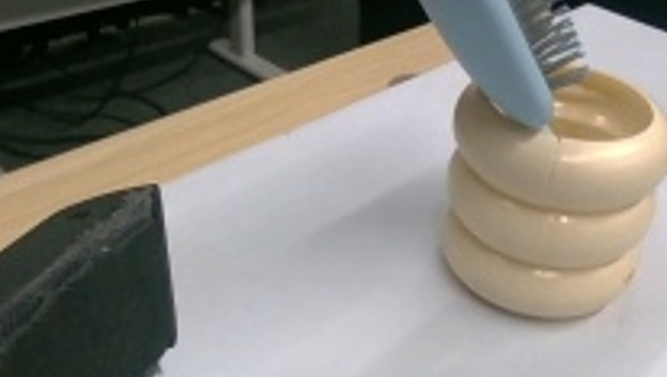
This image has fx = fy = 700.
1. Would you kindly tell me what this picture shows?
A light blue object with grey bristles is at the top of a cream, ringed container on a white surface, with a dark, blocky object at the lower left.
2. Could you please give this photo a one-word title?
Tabletop
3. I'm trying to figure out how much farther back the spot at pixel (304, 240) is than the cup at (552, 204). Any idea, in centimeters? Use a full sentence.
The additional distance from the camera to the spot at pixel (304, 240), beyond the cup at (552, 204), is 9.3 centimeters.
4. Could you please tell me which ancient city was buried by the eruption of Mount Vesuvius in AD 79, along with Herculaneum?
Pompeii was buried by that eruption.
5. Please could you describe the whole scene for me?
A glossy cream container made of three rounded rings stands on the right of a white surface, with a light blue, bristled object at its rim. A dark, blocky shape with a worn edge comes in from the lower left. Behind the light wooden edge of the table, the background is dark, with some cables and a pale metal leg on the floor.
